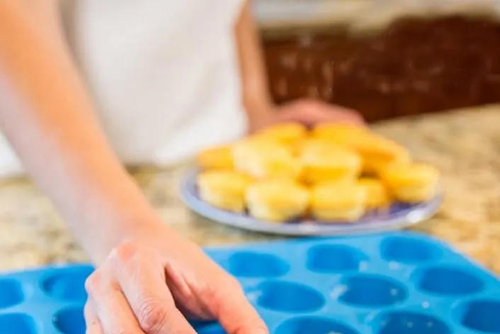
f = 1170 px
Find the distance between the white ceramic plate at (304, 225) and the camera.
About 0.888 m
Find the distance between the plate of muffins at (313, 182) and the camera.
About 0.955 m
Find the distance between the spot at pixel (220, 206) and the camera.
About 0.921 m
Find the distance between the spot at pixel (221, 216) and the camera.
About 0.898 m
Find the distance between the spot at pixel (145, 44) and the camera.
About 1.079 m
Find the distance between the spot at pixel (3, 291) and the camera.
About 0.741 m
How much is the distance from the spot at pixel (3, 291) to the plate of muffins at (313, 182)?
About 0.307 m
